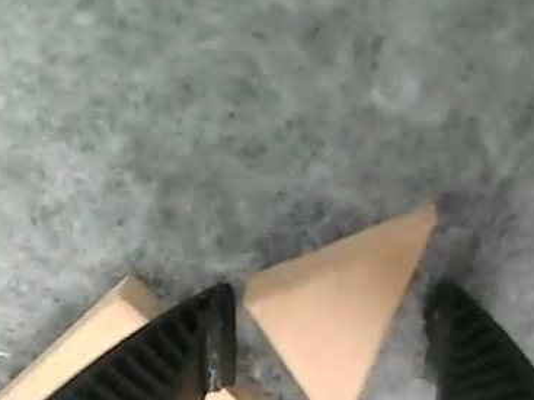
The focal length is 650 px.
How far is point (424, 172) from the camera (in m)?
0.11
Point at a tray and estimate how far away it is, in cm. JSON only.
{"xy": [82, 348], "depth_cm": 12.0}
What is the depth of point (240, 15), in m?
0.10
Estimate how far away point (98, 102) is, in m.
0.11
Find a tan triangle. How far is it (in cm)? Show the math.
Position in the image: (348, 278)
Opposite edges: (265, 269), (390, 324)
Size in pixels = √((390 − 265)² + (324 − 269)²) = 137 px
Actual size ≈ 2.4 cm
Distance = focal length × actual size ÷ size in pixels = 650 × 2.4 ÷ 137 = 11.4 cm
